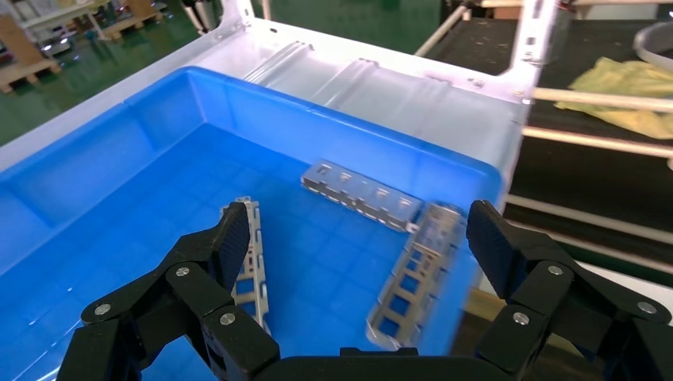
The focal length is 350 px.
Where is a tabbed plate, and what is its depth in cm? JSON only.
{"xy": [362, 195], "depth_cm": 32.6}
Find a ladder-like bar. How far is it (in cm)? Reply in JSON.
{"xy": [413, 274], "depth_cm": 27.6}
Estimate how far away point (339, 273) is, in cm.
29.0
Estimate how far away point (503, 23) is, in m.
1.298
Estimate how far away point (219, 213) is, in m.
0.335
